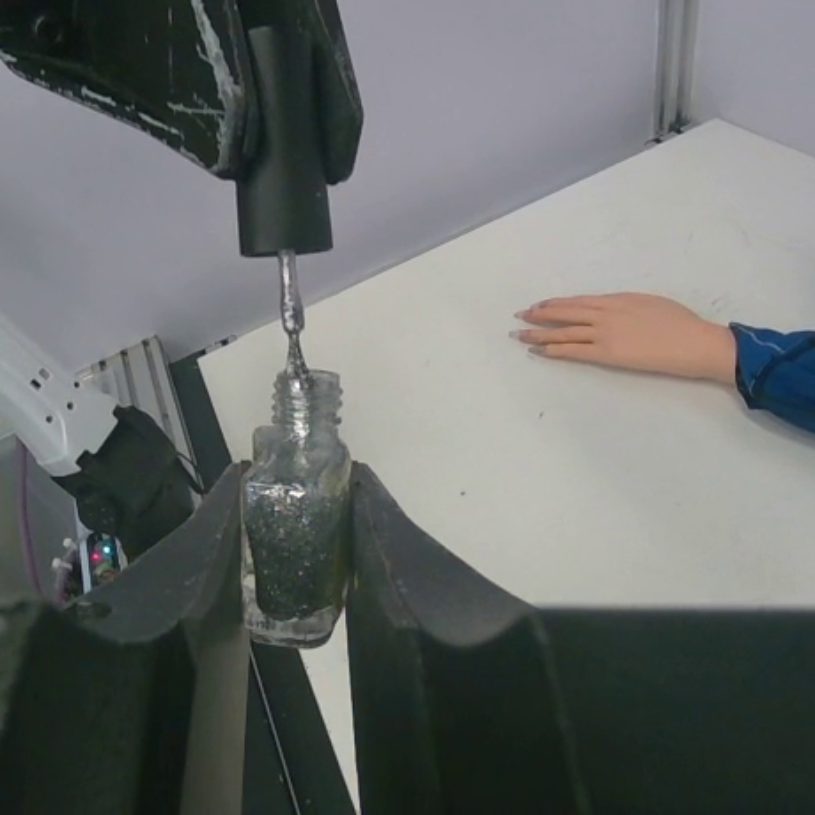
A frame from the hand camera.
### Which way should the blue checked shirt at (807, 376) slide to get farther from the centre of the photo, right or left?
right

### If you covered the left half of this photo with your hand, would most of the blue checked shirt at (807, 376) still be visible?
yes

